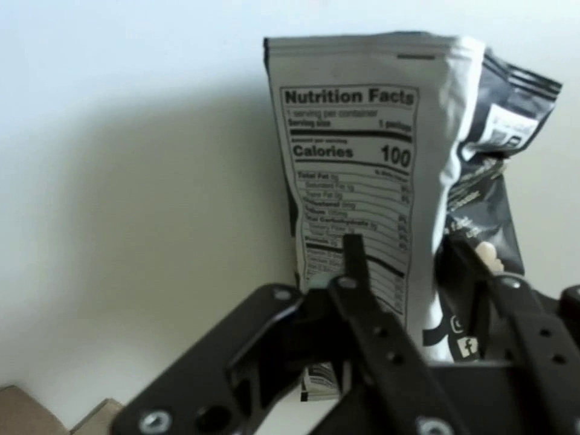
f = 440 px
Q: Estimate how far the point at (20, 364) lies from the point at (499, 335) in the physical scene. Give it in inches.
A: roughly 8.9in
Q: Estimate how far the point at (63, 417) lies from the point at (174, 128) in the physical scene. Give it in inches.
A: roughly 6.4in
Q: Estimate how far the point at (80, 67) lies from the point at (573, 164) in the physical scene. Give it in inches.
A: roughly 9.3in
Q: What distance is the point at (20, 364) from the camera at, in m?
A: Estimated at 0.230m.
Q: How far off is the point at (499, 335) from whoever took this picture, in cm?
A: It's 11.5cm away.
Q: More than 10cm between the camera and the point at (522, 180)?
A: yes
